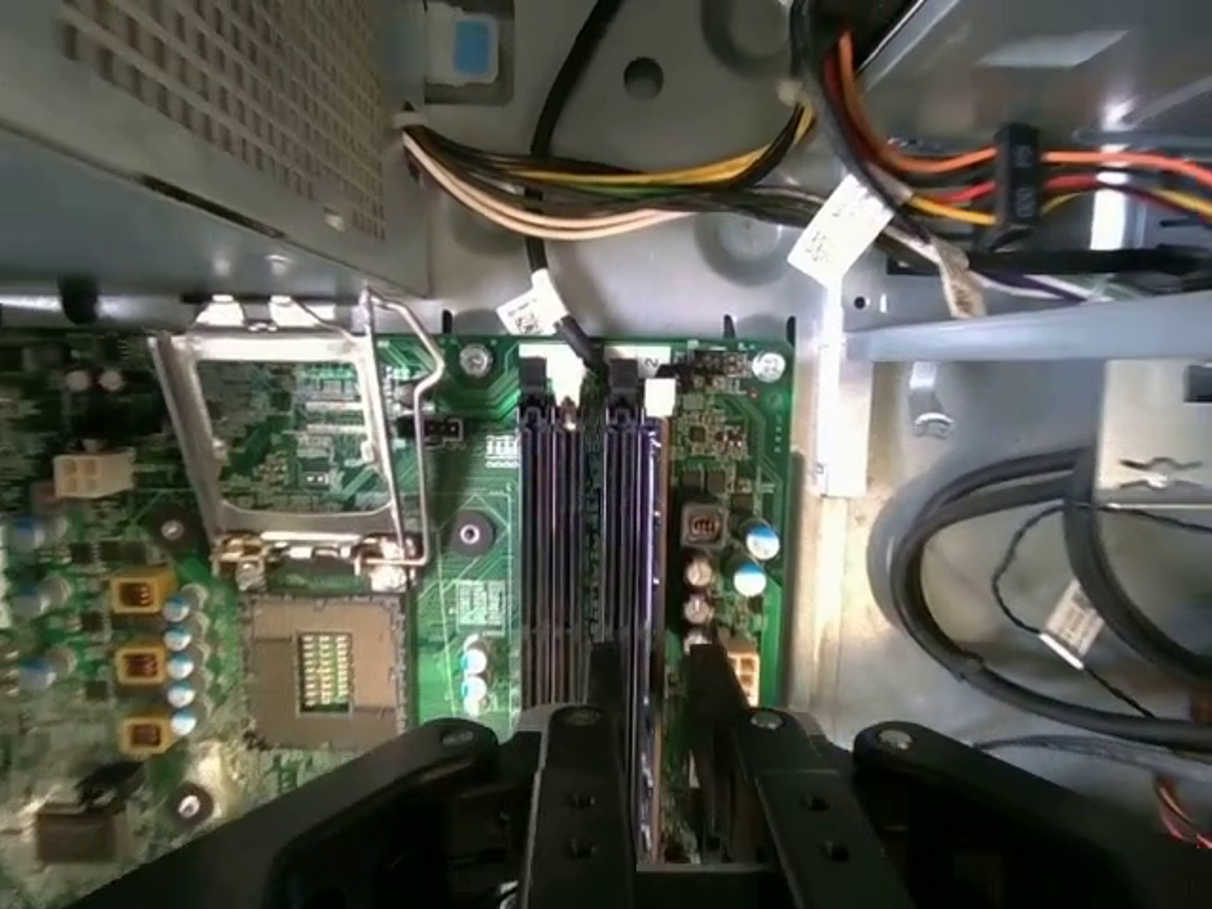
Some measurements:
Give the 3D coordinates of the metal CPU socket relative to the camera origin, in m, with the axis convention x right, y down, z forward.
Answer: (-0.073, 0.052, 0.192)
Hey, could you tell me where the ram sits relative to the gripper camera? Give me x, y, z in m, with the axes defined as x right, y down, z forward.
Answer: (0.012, 0.021, 0.180)
